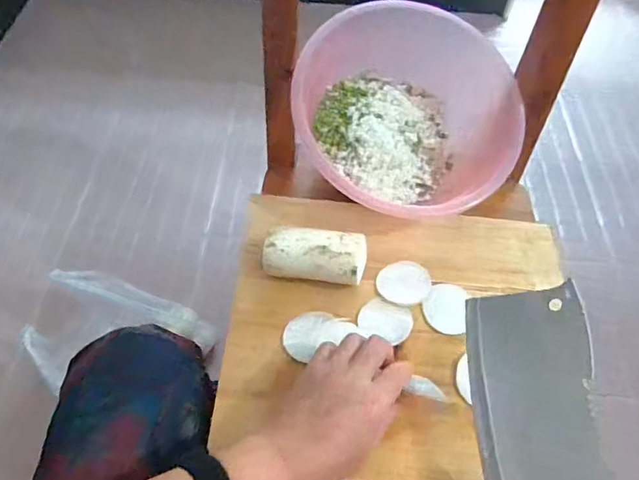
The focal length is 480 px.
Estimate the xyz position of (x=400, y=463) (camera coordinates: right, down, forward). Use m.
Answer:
(0.072, 0.198, 0.420)

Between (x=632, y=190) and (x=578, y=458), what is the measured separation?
1.12m

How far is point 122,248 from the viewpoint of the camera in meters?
1.14

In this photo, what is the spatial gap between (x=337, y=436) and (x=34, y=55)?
1.42 metres

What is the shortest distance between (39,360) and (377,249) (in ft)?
1.97

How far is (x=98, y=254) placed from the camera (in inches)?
43.73

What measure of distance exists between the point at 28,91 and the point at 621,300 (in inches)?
61.43

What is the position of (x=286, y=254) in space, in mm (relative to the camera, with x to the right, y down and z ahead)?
(-34, 15, 483)

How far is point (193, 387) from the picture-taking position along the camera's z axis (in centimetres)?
45.5

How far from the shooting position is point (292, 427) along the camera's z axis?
36.1cm

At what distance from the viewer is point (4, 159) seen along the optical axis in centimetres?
114.1

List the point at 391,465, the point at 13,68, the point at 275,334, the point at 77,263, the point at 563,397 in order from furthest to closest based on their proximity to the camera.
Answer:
the point at 13,68
the point at 77,263
the point at 275,334
the point at 391,465
the point at 563,397

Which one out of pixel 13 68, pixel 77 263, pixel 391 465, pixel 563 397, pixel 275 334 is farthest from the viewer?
pixel 13 68

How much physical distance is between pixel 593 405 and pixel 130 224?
105.2 centimetres

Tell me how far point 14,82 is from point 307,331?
48.00 inches

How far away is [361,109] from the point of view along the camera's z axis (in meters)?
0.58

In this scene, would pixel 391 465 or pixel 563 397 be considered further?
pixel 391 465

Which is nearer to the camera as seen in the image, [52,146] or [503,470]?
[503,470]

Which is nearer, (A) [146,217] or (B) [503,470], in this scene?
(B) [503,470]

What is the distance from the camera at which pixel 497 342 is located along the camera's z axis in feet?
1.32

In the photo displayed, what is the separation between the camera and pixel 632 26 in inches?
64.40

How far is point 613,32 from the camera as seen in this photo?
1.68 m

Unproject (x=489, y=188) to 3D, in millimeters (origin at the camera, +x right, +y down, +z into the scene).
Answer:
(186, -56, 527)
